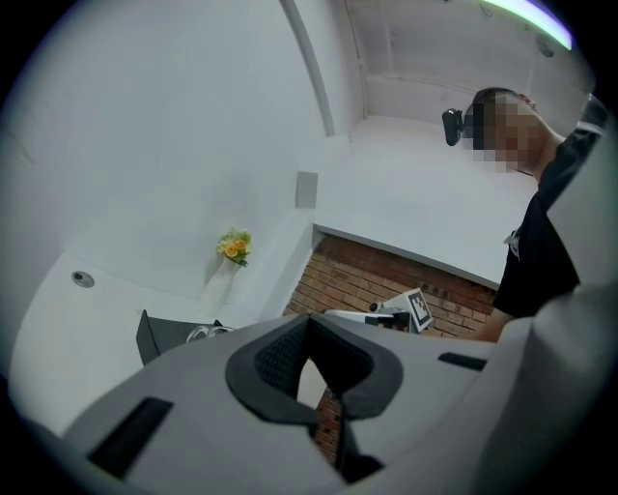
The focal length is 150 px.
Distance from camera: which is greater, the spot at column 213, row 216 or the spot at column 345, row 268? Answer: Of the two, the spot at column 213, row 216 and the spot at column 345, row 268, the farther is the spot at column 345, row 268.
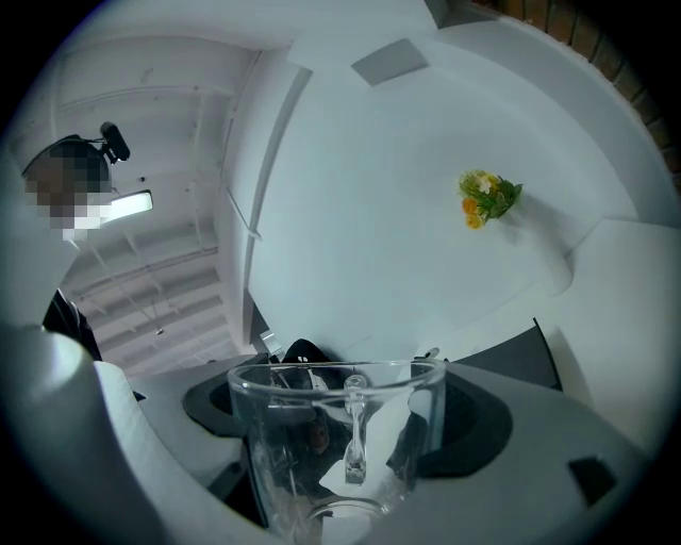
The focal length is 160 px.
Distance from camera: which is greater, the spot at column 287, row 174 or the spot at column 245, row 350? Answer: Of the two, the spot at column 287, row 174 and the spot at column 245, row 350, the farther is the spot at column 245, row 350.
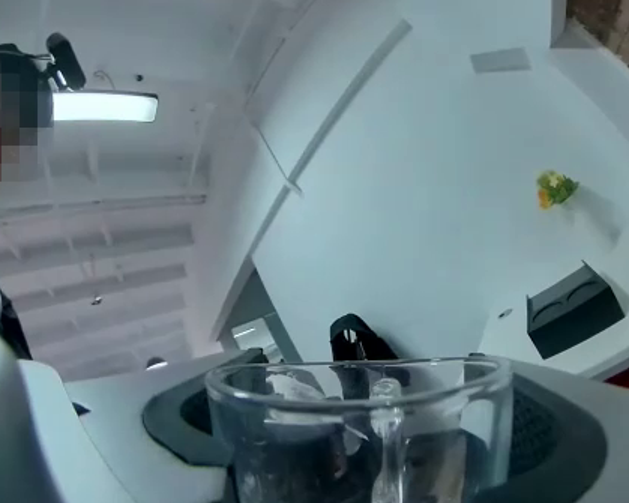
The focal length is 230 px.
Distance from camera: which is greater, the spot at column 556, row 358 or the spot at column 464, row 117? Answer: Of the two, the spot at column 556, row 358 and the spot at column 464, row 117, the farther is the spot at column 464, row 117.
